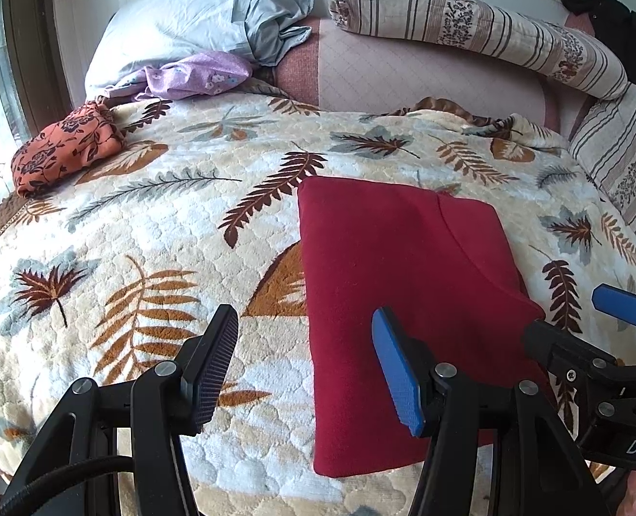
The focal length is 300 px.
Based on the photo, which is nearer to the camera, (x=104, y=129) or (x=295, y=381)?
(x=295, y=381)

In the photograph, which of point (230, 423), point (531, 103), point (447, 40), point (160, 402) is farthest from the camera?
point (531, 103)

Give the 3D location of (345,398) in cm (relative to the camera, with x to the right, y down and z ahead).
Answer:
(1.6, 7.7, 14.9)

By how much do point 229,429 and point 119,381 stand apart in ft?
0.311

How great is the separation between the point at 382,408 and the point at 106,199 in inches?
16.35

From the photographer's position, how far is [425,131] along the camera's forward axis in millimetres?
521

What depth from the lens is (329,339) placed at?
17.5 centimetres

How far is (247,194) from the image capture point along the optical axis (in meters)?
0.355

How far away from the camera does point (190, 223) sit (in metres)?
0.312

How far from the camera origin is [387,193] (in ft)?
0.946

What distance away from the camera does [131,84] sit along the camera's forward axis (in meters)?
0.496

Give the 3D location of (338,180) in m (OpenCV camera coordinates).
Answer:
(0.022, -0.080, 0.304)

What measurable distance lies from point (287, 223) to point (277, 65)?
1.555 feet

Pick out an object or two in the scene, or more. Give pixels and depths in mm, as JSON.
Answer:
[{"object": "striped bolster", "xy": [476, 28], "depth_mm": 392}, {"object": "dark red garment", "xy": [394, 294], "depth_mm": 196}, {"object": "leaf-patterned blanket", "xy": [123, 235], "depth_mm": 289}, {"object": "orange floral garment", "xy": [65, 148], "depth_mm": 344}, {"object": "grey pillow", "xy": [211, 22], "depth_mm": 496}, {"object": "purple floral cloth", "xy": [200, 78], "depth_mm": 478}]

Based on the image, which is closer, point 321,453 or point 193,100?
point 321,453

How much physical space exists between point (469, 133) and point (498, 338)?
1.791ft

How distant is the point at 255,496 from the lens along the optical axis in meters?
0.143

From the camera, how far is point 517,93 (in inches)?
21.59
